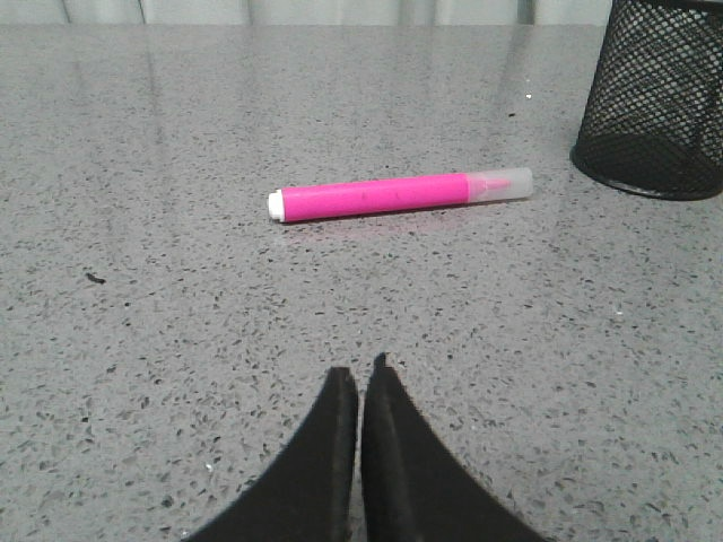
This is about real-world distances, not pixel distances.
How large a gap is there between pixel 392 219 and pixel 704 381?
0.141 m

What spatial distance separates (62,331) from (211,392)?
0.207 feet

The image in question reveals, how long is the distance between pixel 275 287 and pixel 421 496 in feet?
0.519

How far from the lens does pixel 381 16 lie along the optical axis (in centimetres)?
59.3

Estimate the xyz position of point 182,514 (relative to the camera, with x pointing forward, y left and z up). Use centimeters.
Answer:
(14.4, 4.6, -6.8)

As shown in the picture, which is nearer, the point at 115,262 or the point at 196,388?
the point at 196,388

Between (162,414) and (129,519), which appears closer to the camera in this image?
(129,519)

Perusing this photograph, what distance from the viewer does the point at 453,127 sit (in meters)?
0.367

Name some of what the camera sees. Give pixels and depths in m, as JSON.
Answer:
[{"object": "pen", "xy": [395, 194], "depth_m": 0.265}, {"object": "bin", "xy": [659, 96], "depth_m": 0.262}]

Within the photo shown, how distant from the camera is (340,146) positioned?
33.7 cm

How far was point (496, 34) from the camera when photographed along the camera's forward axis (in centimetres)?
57.1

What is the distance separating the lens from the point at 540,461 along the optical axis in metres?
0.161

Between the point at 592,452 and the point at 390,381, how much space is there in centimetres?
9.2

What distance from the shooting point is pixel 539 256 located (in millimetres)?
245

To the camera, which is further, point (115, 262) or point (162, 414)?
point (115, 262)

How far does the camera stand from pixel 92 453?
15.8 cm

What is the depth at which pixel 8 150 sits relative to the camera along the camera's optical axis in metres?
0.316

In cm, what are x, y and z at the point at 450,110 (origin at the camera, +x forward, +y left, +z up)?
(39.3, -6.2, 9.8)
